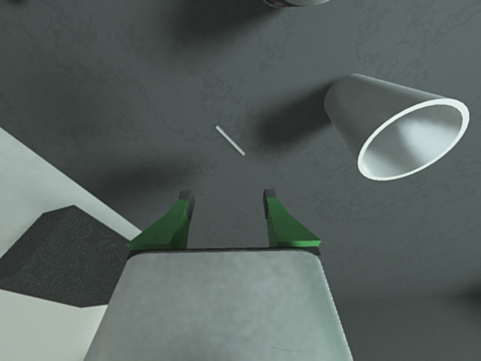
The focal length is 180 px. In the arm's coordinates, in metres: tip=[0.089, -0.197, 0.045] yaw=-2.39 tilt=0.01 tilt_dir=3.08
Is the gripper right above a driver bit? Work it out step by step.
Driver bit: pixel (229, 139)
Going straight down, the gripper lands at: (230, 130)
Offset right in the image ≈ -0.002 m
Offset up in the image ≈ -0.011 m
Image right, in the arm's axes = (cos(yaw), sin(yaw)) = (cos(-2.39), sin(-2.39)) = (-0.731, -0.683)
Image up, in the arm's axes = (-sin(yaw), cos(yaw)) = (0.683, -0.731)
Move = offset right × image right + offset up × image up = -0.002 × (-0.731, -0.683) + (-0.011) × (0.683, -0.731) = (-0.006, 0.009) m
New position = tip + move = (0.089, -0.197) + (-0.006, 0.009) = (0.083, -0.188) m
Length of the move = √((-0.006)² + 0.009²) = 0.011 m
Lined up (within 0.02 m)? 0.011 < 0.02, so yes
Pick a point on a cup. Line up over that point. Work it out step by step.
Cup: pixel (402, 138)
Going straight down, the gripper lands at: (230, 130)
Offset right in the image ≈ 0.153 m
Offset up in the image ≈ 0.025 m (measured parallel to the ground, though from here the point appears below the landing spot)
Image right, in the arm's axes = (cos(yaw), sin(yaw)) = (cos(-2.39), sin(-2.39)) = (-0.731, -0.683)
Image up, in the arm's axes = (-sin(yaw), cos(yaw)) = (0.683, -0.731)
Move = offset right × image right + offset up × image up = 0.153 × (-0.731, -0.683) + 0.025 × (0.683, -0.731) = (-0.095, -0.123) m
New position = tip + move = (0.089, -0.197) + (-0.095, -0.123) = (-0.006, -0.320) m
Length of the move = √((-0.095)² + (-0.123)²) = 0.155 m
Lined up before the move (within 0.02 m)? 0.155 ≥ 0.02, so no
